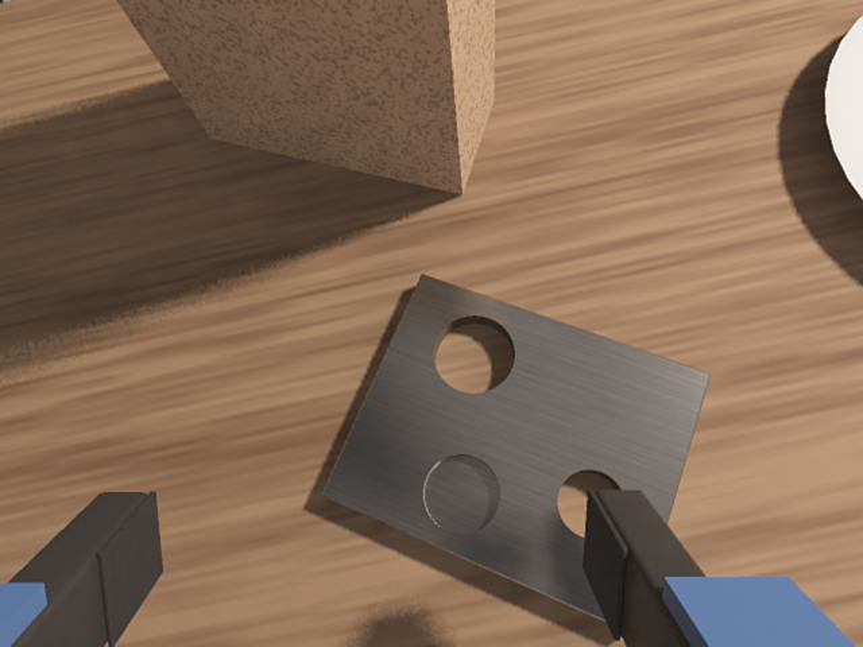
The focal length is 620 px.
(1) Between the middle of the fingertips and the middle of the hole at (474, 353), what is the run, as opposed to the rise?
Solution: About 7 cm
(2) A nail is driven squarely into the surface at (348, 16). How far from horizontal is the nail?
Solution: About 0°
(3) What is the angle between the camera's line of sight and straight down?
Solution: About 20°
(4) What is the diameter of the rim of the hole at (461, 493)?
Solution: About 3 cm
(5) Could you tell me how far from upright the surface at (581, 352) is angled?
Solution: About 90°
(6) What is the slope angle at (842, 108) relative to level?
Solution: About 15°
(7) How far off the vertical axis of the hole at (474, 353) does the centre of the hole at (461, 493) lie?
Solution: About 5 cm
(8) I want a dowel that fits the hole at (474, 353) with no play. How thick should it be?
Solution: About 3 cm
